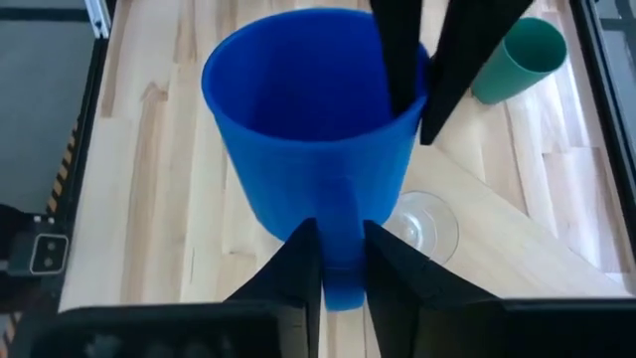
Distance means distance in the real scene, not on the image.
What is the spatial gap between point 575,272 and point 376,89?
37.4 centimetres

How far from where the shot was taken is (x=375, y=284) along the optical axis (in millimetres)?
87

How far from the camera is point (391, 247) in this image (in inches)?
3.30

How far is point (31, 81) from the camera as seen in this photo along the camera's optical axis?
1355 millimetres

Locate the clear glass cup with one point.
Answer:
[422, 224]

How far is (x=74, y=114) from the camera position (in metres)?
0.433

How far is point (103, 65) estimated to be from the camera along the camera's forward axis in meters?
0.461

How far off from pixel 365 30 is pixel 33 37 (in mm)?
1875

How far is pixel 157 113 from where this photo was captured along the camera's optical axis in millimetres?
444

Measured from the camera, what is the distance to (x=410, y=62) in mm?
101

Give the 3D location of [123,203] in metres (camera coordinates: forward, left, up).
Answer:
(0.412, 0.248, -0.033)

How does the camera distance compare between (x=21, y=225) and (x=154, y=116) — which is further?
(x=154, y=116)

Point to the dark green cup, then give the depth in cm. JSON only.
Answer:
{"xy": [522, 55], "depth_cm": 42.2}

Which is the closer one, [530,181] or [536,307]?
[536,307]

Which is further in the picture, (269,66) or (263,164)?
(269,66)

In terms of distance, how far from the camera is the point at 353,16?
145 mm

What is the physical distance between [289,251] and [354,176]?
43 millimetres

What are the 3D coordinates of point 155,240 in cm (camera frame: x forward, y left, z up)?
(40.2, 20.2, -7.8)

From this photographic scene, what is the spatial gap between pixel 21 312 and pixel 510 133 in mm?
663
